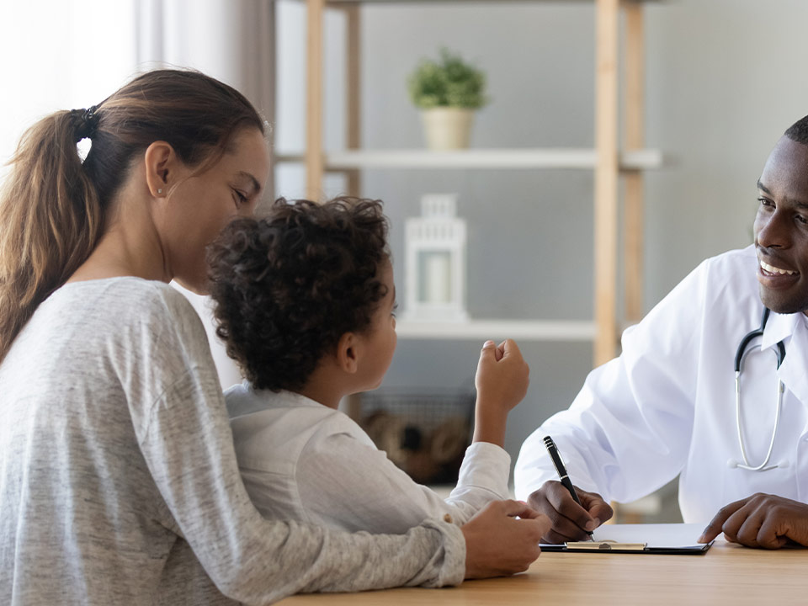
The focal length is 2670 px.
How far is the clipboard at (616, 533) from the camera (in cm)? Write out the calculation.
Edge pixels: (540, 544), (711, 544)
Physical size ≈ 21.7 cm
Size in the image = 711 − 540 = 171 px
Depth = focal length × physical size / size in the image = 2670 × 21.7 / 171 = 338.8 cm
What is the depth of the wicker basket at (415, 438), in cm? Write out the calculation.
Edge pixels: (356, 418), (473, 418)
Physical size ≈ 20.4 cm
Size in the image = 473 − 356 = 117 px
Depth = focal length × physical size / size in the image = 2670 × 20.4 / 117 = 465.5 cm
